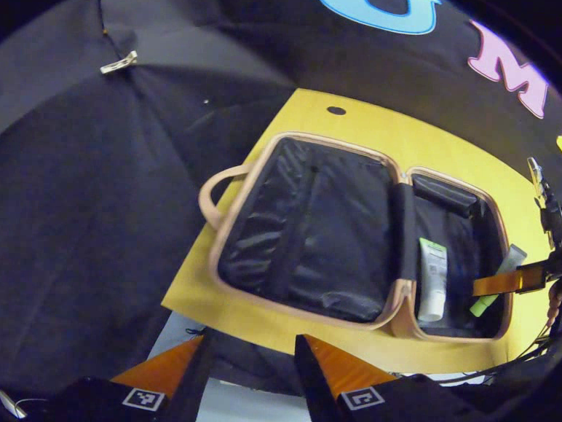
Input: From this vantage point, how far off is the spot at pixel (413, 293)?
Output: Along the camera's viewing axis, the spot at pixel (413, 293) is 24.7 cm out.
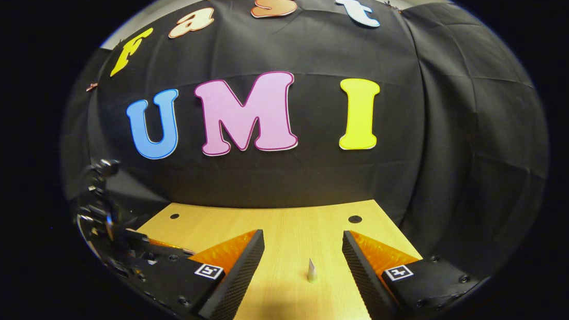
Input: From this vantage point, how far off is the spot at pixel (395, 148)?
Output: Along the camera's viewing axis, the spot at pixel (395, 148) is 58.3 cm out.
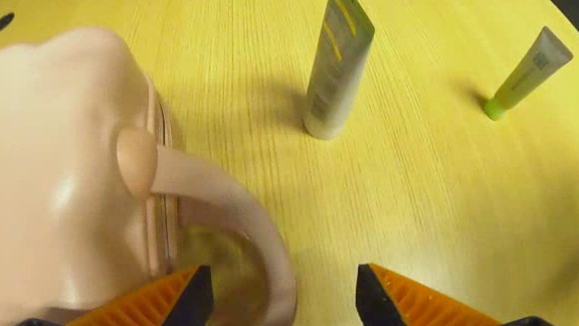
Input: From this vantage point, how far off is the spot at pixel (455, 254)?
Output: Along the camera's viewing axis, the spot at pixel (455, 254) is 23.5 cm out.
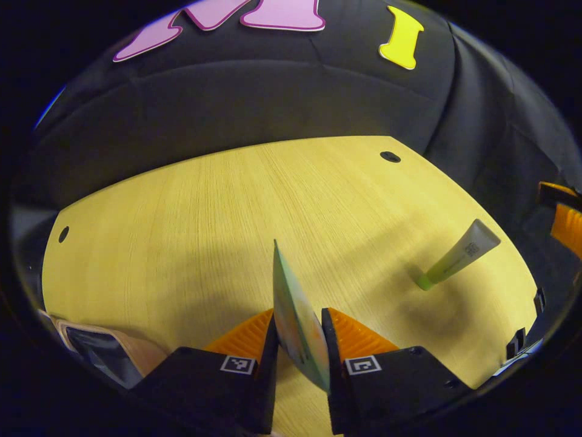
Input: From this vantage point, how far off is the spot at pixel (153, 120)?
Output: Along the camera's viewing axis, the spot at pixel (153, 120) is 24.1 cm out.
